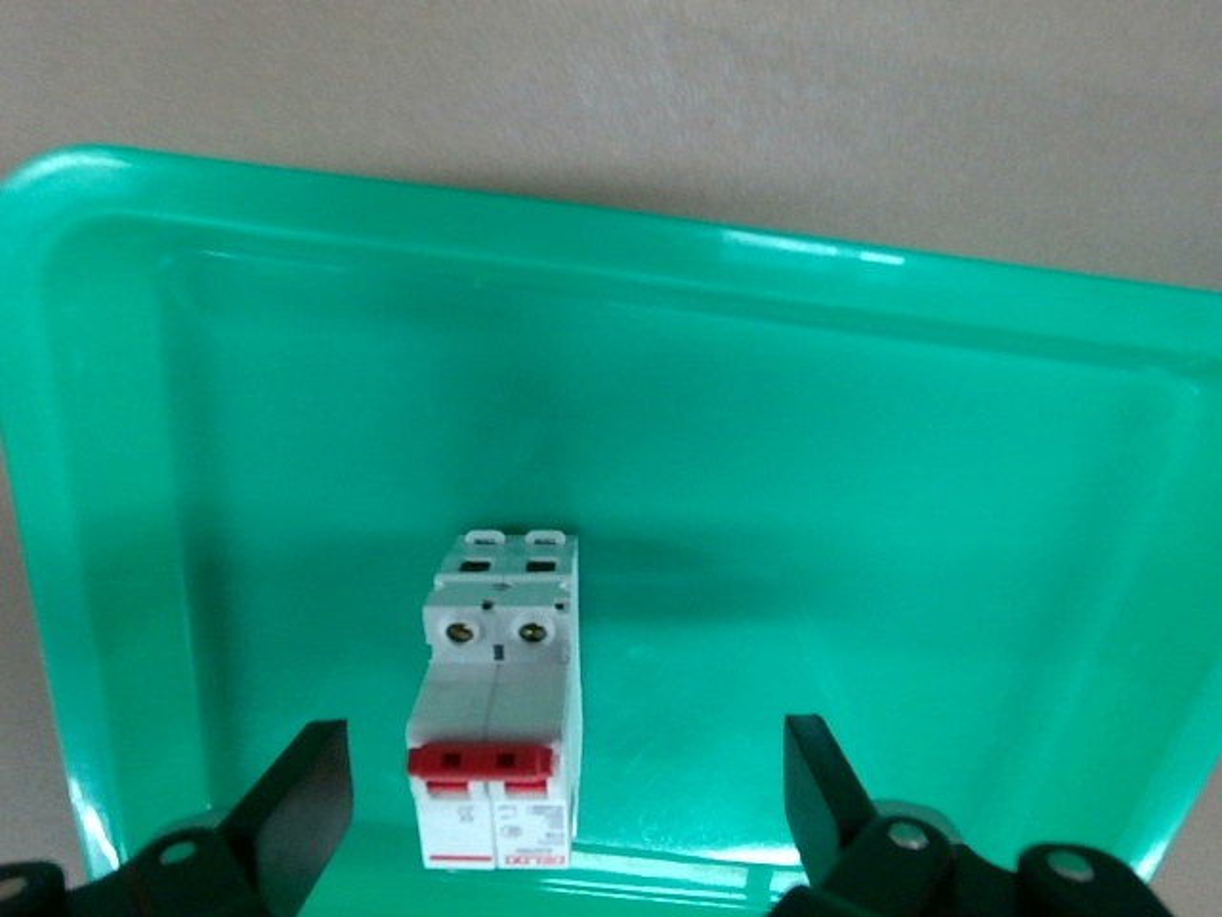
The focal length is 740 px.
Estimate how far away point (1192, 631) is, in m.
0.203
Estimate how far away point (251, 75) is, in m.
0.173
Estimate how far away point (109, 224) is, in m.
0.163
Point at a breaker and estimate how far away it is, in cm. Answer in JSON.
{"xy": [493, 726], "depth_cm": 16.6}
